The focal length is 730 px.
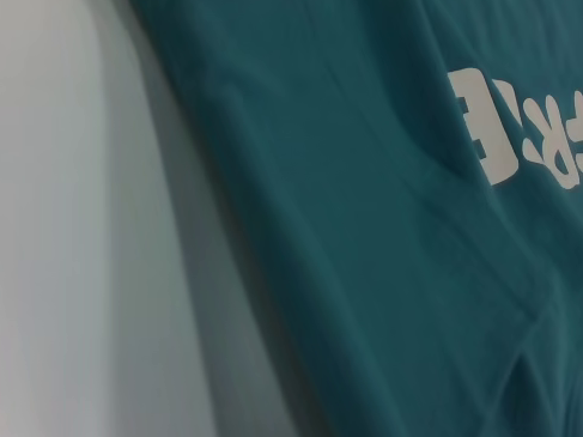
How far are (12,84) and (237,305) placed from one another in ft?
0.265

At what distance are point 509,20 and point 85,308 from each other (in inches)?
11.56

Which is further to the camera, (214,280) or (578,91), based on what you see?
(578,91)

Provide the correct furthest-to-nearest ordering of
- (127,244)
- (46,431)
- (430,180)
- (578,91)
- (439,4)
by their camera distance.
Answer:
1. (578,91)
2. (439,4)
3. (430,180)
4. (127,244)
5. (46,431)

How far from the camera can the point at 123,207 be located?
0.188 m

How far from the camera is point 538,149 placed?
1.127 feet

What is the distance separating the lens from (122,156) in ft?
0.635

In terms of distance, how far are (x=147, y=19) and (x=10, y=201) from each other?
0.074 meters

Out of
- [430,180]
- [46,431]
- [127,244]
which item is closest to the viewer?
[46,431]

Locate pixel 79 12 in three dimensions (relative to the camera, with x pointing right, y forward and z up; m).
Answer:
(-0.058, 0.204, 0.057)

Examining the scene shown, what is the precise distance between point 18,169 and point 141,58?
5.6cm

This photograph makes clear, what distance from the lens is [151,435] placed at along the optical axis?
0.558 ft

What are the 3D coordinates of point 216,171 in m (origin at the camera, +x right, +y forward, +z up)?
(-0.022, 0.213, 0.014)

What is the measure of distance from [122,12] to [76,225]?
2.81 inches

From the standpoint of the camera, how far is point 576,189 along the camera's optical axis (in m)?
0.356

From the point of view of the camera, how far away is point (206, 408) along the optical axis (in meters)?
0.183

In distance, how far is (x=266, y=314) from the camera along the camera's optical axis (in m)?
0.206

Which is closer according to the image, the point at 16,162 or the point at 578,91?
the point at 16,162

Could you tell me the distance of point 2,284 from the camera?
16.0 centimetres

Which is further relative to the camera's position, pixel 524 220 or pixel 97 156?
pixel 524 220

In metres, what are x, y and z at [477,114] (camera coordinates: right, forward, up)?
(0.075, 0.301, 0.042)

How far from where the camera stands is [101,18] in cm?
20.8

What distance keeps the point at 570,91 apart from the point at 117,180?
0.952ft
